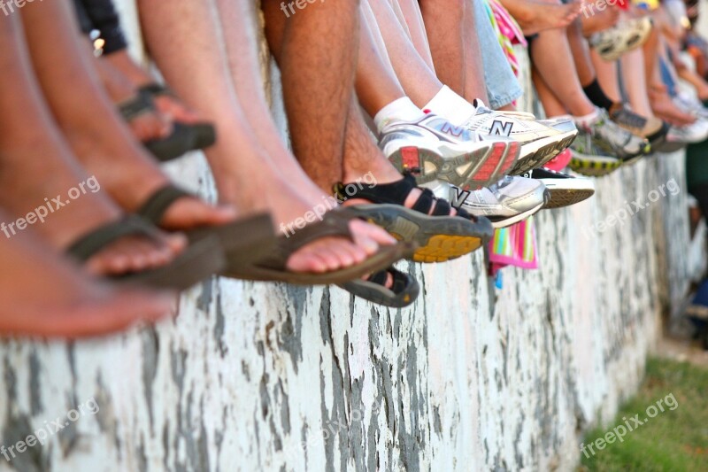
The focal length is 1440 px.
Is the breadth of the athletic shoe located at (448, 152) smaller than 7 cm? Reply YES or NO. NO
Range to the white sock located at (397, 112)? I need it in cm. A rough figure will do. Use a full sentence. The estimated depth of the white sock located at (397, 112) from the camera is 234 cm.
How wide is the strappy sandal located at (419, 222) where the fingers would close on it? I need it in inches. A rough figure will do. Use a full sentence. Edge to edge, the strappy sandal located at (419, 222) spans 4 in.
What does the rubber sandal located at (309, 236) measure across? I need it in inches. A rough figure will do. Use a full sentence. The rubber sandal located at (309, 236) has a width of 3 in.
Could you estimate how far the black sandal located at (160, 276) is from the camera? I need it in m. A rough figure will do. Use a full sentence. In camera coordinates, the black sandal located at (160, 276) has a depth of 1.49 m.
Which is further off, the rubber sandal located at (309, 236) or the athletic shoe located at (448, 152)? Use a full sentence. Of the rubber sandal located at (309, 236) and the athletic shoe located at (448, 152), the one with the larger depth is the athletic shoe.
